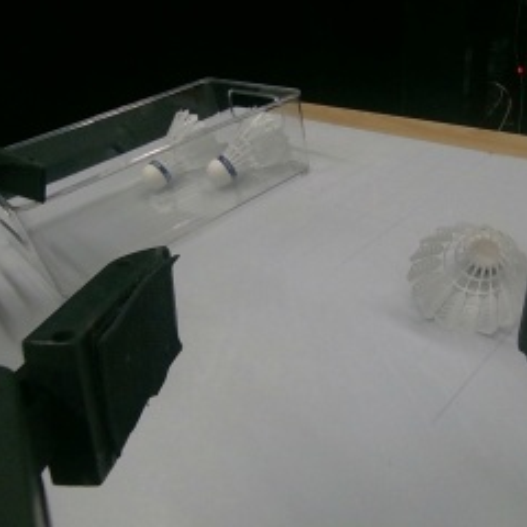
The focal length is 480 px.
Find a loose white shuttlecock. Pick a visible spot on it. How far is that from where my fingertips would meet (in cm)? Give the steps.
Where the fingertips would meet: pixel (345, 279), depth ≈ 11.0 cm
Loose white shuttlecock: pixel (466, 277), depth ≈ 26.8 cm
Ahead = object depth - fingertip depth = 26.8 - 11.0 = 15.8 cm
Right of the fingertips ≈ 8.2 cm
Down from the fingertips ≈ 0.4 cm
Distance = sqrt(ahead^2 + right^2 + down^2) = sqrt(15.8^2 + 8.2^2 + 0.4^2) = 17.8 cm
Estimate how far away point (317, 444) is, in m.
0.217
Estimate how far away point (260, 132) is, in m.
0.410
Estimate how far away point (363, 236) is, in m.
0.355
